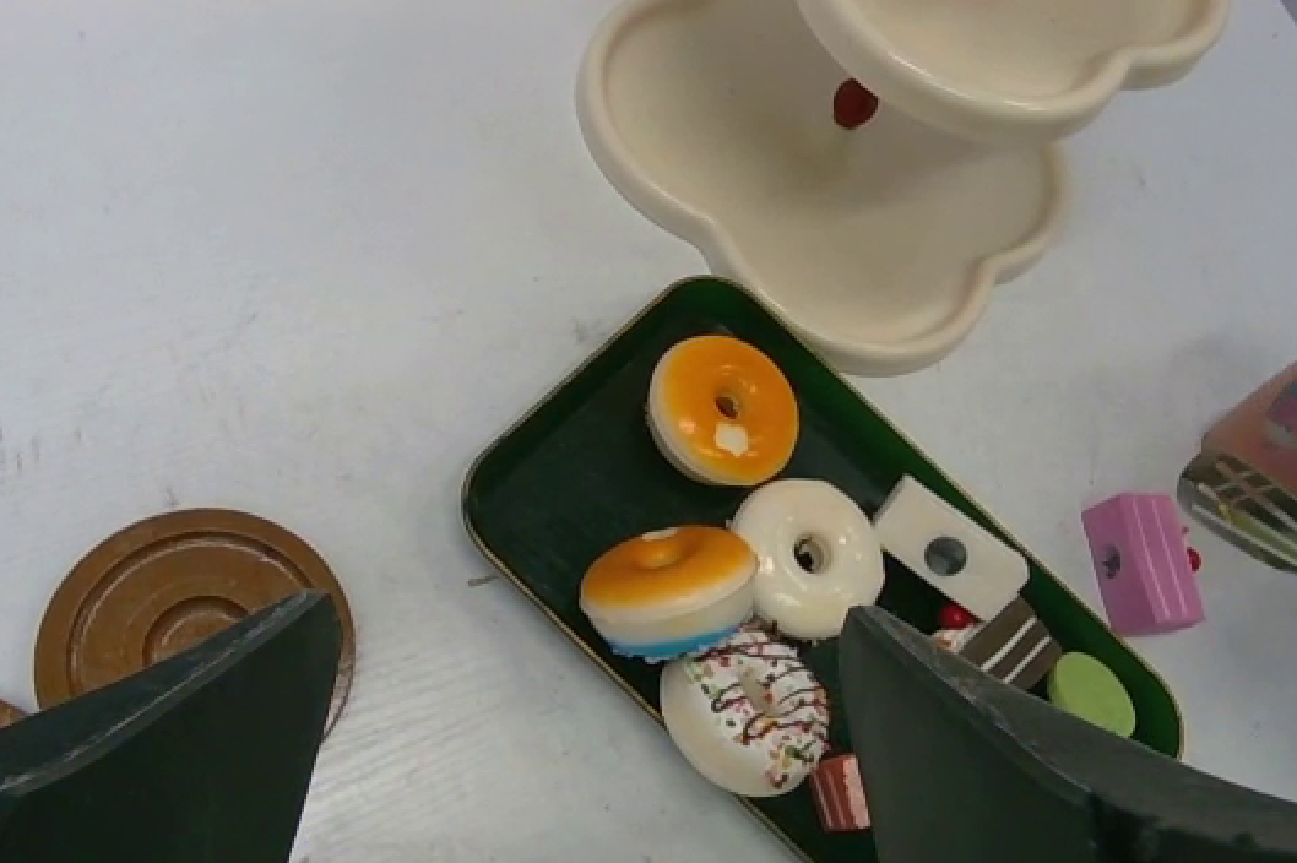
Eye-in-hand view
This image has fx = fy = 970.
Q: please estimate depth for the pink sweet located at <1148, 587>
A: 45.4 cm
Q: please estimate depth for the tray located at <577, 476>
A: 41.9 cm
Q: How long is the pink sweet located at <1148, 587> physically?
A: 6.8 cm
